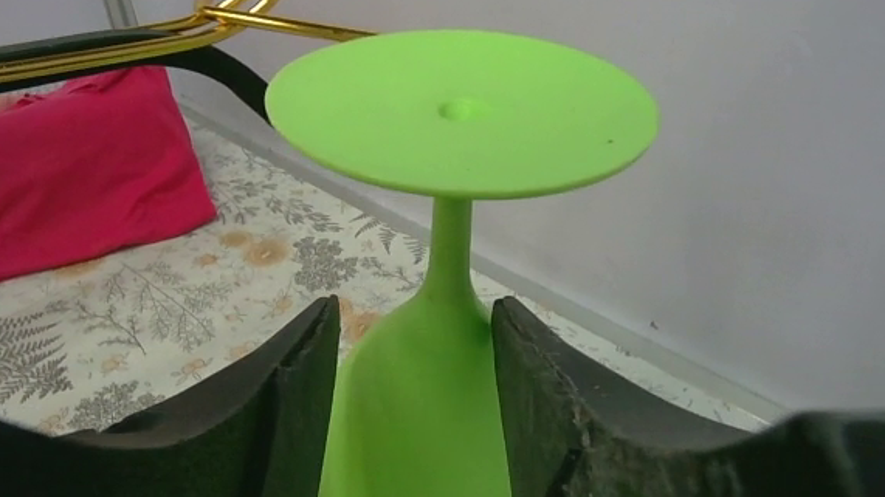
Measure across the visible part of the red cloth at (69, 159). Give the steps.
Physical span ≈ 16.0 cm
Endpoints: (48, 95), (100, 254)
Span in the image = √((100 − 48)² + (254 − 95)²) = 167 px
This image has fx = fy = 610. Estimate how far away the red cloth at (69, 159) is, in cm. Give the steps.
Depth = focal length × physical span ÷ span in the image = 610 × 16.0 ÷ 167 = 58.4 cm
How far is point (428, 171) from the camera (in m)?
0.098
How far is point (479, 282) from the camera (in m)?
0.519
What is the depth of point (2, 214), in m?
0.540
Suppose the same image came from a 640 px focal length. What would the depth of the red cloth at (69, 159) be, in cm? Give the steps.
Depth = focal length × physical span ÷ span in the image = 640 × 16.0 ÷ 167 = 61.3 cm
